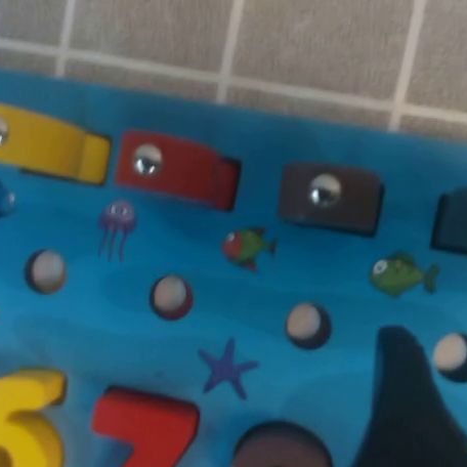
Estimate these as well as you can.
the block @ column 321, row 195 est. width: 14 mm.
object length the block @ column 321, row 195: 23 mm.
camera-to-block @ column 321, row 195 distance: 134 mm.
